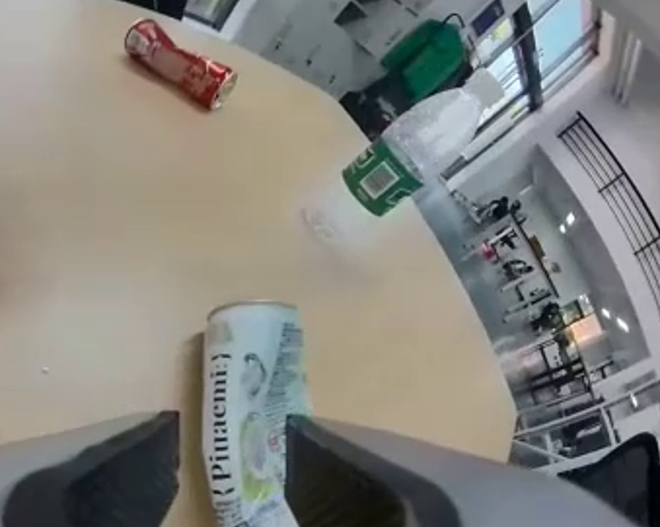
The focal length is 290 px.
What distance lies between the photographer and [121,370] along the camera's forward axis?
0.10 meters

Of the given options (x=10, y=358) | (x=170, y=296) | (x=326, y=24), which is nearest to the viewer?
(x=10, y=358)

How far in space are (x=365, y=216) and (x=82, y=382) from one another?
0.931 ft

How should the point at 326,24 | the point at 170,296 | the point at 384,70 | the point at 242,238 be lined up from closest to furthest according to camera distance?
1. the point at 170,296
2. the point at 242,238
3. the point at 326,24
4. the point at 384,70

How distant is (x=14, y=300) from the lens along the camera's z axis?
0.259ft

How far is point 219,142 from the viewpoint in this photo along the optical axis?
0.27 m

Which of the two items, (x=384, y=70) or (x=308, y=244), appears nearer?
(x=308, y=244)

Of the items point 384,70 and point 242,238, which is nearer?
point 242,238

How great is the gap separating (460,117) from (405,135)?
0.05 m

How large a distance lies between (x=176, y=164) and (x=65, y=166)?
8.9cm

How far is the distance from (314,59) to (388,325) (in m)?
2.17

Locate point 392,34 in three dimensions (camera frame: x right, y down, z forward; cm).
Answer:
(51.3, -151.9, 178.2)

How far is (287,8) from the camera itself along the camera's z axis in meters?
1.48

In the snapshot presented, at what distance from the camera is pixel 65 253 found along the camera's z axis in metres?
0.11

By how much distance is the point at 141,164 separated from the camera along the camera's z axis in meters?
0.18

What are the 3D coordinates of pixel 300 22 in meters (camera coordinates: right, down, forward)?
(-0.079, -1.499, 1.571)

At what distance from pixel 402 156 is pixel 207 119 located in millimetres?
200

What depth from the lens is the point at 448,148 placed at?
0.865 feet

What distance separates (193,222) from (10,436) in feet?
0.54

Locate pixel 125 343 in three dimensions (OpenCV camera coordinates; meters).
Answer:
(-0.094, 0.039, 0.113)

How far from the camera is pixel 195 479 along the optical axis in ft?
0.35

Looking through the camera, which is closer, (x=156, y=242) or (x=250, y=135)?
(x=156, y=242)

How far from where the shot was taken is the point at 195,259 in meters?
0.17
